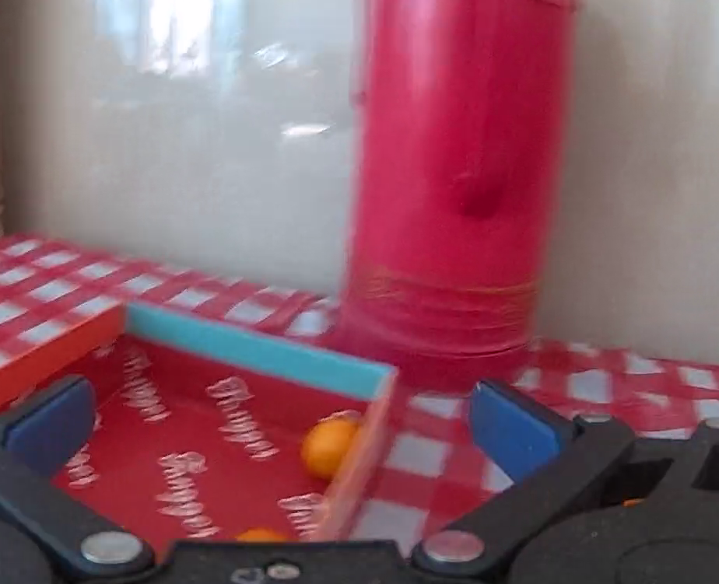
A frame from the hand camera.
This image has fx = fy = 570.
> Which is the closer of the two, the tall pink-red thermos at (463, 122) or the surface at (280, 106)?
The tall pink-red thermos at (463, 122)
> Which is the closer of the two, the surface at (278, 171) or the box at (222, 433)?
The box at (222, 433)
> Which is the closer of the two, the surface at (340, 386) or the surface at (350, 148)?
The surface at (340, 386)
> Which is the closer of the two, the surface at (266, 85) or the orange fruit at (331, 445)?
The orange fruit at (331, 445)
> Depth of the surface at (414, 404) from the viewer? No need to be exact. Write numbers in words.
Fifteen inches
